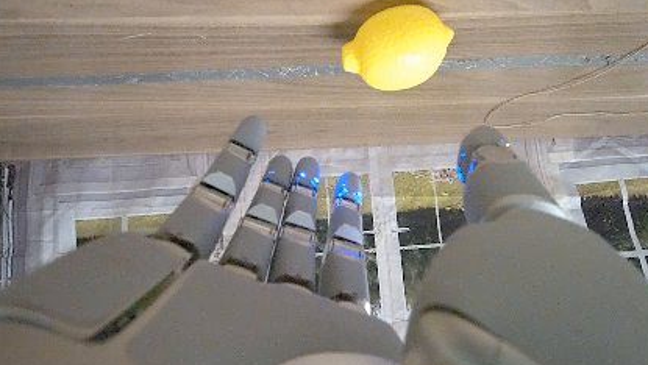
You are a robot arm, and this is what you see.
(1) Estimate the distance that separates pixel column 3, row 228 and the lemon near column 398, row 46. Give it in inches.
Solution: 27.4 inches.
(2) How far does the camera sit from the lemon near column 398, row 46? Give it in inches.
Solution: 10.6 inches.
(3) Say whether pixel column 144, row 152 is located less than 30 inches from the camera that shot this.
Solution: Yep.
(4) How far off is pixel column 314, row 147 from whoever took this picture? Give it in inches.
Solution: 24.0 inches.
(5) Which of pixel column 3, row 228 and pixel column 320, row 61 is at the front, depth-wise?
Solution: Pixel column 320, row 61.
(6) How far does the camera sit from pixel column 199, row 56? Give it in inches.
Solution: 13.2 inches.
